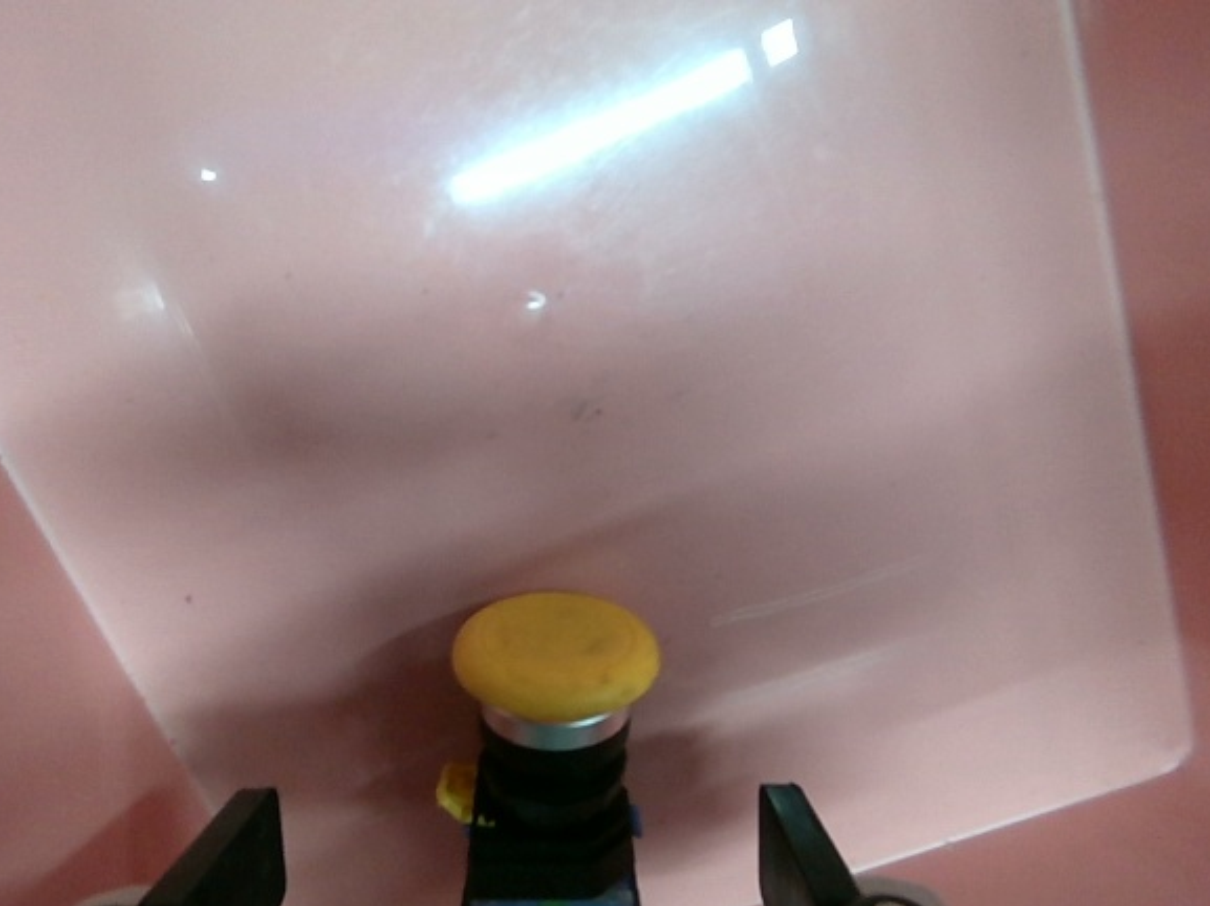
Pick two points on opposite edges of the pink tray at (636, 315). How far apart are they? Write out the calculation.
Actual size ≈ 22.4 cm
Edges: (36, 521), (1127, 342)
Apparent size = sqrt((1127 - 36)^2 + (521 - 342)^2) = 1106 px
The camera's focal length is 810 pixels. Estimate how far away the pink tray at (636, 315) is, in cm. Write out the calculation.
Distance = focal length * actual size / apparent size = 810 * 22.4 / 1106 = 16.4 cm
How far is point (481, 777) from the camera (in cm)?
16.6
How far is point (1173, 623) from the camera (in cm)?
17.3
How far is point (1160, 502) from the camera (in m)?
0.166
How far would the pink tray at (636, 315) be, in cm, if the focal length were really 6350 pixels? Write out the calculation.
Distance = focal length * actual size / apparent size = 6350 * 22.4 / 1106 = 128.6 cm
